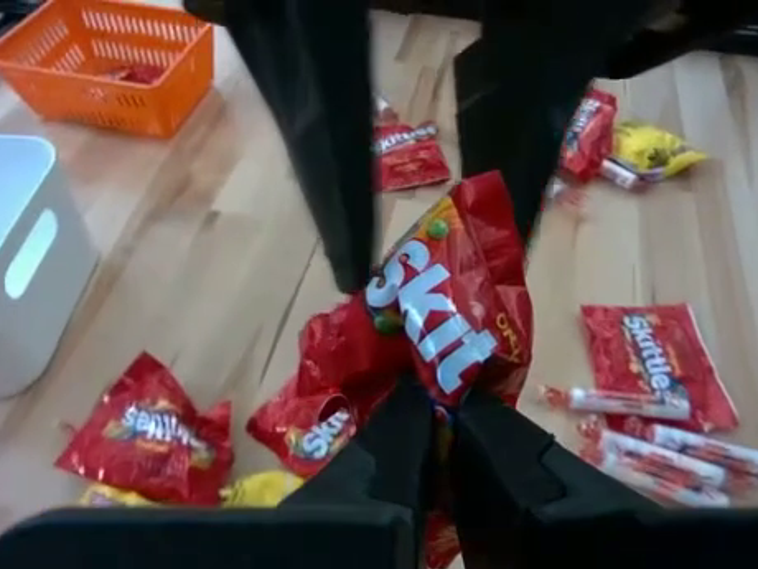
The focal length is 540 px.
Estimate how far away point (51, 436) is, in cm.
29.1
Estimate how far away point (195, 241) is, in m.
0.375
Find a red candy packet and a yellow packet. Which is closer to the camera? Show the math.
Red candy packet: pixel (149, 447), depth ≈ 26.8 cm
Yellow packet: pixel (655, 154), depth ≈ 41.2 cm
Comparison: 26.8 < 41.2
Closer to the camera: red candy packet
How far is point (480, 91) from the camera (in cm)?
13.9
